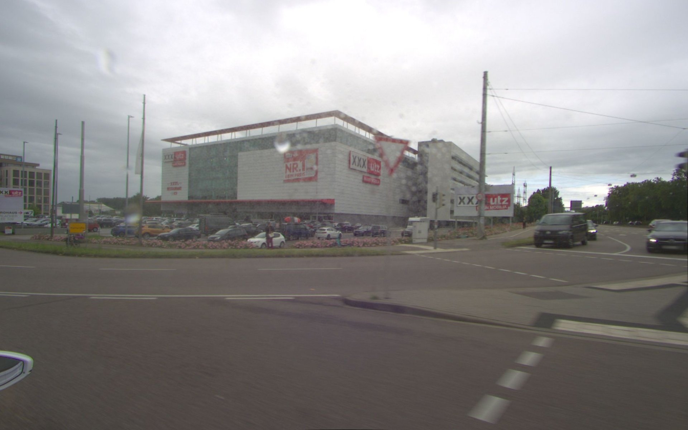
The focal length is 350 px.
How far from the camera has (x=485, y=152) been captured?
25.7m

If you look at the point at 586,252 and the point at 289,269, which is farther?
the point at 586,252

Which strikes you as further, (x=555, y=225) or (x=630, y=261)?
(x=555, y=225)

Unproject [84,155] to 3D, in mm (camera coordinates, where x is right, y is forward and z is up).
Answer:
(-21965, 29667, 5358)

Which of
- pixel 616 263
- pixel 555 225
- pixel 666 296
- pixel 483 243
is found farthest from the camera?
pixel 483 243

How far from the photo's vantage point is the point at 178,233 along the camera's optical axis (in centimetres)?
3754

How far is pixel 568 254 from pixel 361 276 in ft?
41.0

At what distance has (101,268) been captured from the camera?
13.0m

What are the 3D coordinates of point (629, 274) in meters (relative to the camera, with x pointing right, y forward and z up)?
(8.50, 10.49, -1.52)

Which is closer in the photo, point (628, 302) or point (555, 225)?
point (628, 302)

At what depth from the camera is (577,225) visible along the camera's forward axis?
1984cm

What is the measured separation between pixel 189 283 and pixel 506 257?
13.3 metres

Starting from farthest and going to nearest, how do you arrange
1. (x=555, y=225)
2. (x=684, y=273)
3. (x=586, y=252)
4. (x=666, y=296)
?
(x=555, y=225) → (x=586, y=252) → (x=684, y=273) → (x=666, y=296)

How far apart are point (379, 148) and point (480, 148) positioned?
2170 centimetres

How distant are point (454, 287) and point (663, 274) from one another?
7015mm

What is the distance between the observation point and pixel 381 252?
1829 centimetres

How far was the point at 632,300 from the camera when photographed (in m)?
6.93

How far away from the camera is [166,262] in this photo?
1511 centimetres

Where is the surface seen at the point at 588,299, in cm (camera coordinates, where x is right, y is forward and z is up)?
(493, 711, -151)

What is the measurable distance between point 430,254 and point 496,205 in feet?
116

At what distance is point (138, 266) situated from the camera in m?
13.7

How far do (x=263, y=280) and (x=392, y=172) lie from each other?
5150mm

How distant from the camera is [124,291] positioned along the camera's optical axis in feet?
26.7
